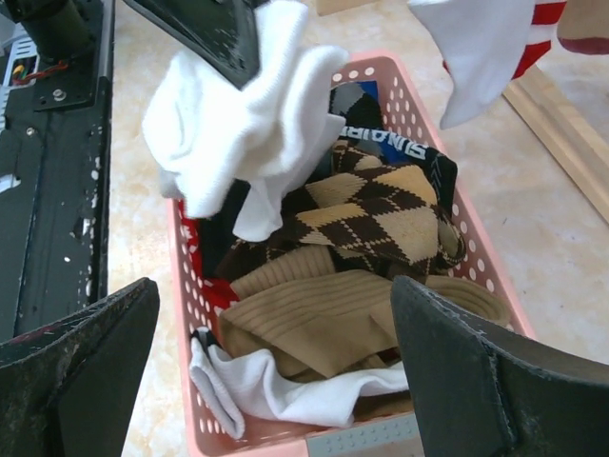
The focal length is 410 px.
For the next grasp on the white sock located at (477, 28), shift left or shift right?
Right

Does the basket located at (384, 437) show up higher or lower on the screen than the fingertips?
Lower

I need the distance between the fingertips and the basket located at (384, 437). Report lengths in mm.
About 129 millimeters

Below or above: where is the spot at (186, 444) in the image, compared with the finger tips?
Below

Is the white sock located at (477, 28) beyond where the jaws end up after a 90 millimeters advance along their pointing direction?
Yes

